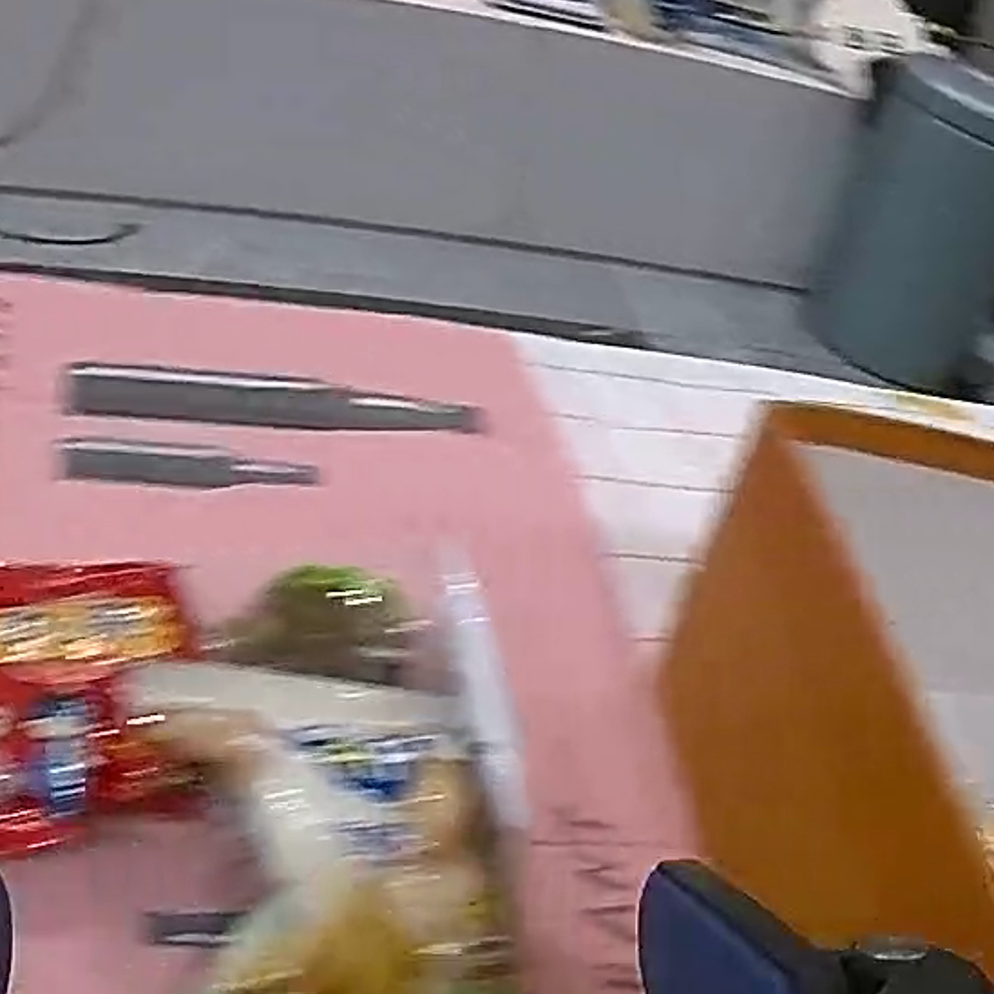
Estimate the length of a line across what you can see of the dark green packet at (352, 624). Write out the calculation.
True size ≈ 5.0 cm
Opposite edges: (244, 610), (414, 632)
Size in the image = √((414 - 244)² + (632 - 610)²) = 171 px
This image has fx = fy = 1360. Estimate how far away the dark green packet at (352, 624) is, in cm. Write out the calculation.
Distance = focal length · true size / size in the image = 1360 · 5.0 / 171 = 39.8 cm
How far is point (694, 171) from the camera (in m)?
1.633
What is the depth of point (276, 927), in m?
0.301
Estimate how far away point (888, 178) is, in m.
1.516
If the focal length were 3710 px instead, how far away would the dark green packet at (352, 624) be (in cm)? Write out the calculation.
Distance = focal length · true size / size in the image = 3710 · 5.0 / 171 = 108.5 cm
